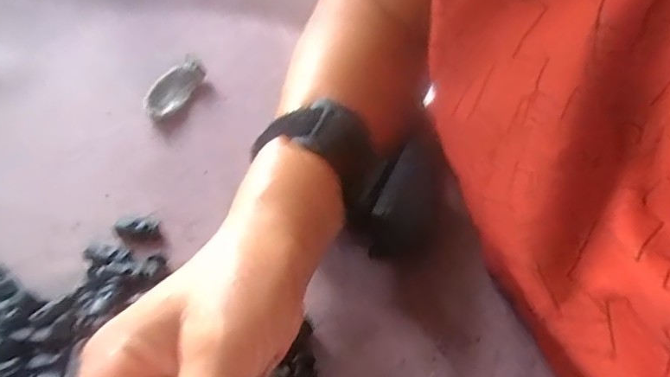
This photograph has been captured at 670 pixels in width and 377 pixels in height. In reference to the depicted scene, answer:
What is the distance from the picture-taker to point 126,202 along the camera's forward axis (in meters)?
0.332

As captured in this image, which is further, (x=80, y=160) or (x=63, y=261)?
(x=80, y=160)

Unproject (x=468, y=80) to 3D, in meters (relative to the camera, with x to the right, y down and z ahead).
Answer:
(0.054, -0.043, 0.228)

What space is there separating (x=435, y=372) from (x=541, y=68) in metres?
0.147

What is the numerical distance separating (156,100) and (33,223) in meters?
0.118

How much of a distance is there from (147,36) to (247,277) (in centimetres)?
31.8

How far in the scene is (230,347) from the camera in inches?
6.90

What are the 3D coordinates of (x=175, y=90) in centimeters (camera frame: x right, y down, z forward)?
(-11.6, -6.9, 38.5)

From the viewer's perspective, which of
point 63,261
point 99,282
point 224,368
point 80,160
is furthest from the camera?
point 80,160

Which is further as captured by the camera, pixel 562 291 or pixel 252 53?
pixel 252 53

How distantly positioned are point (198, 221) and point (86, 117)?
13.3 centimetres

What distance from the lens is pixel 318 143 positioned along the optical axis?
26.5cm

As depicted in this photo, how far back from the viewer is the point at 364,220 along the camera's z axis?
0.894 feet

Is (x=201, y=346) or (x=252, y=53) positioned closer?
(x=201, y=346)

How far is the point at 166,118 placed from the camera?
0.374 m

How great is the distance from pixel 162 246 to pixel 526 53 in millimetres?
218

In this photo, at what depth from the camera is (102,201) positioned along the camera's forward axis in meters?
0.331

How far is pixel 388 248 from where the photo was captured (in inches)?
10.81

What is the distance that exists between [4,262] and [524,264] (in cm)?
28.6

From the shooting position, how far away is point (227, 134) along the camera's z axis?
0.376 m

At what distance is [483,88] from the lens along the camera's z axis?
0.222m

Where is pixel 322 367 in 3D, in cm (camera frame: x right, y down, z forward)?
(-0.7, 9.5, 27.1)

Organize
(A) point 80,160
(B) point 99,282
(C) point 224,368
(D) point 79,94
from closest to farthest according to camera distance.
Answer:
(C) point 224,368
(B) point 99,282
(A) point 80,160
(D) point 79,94
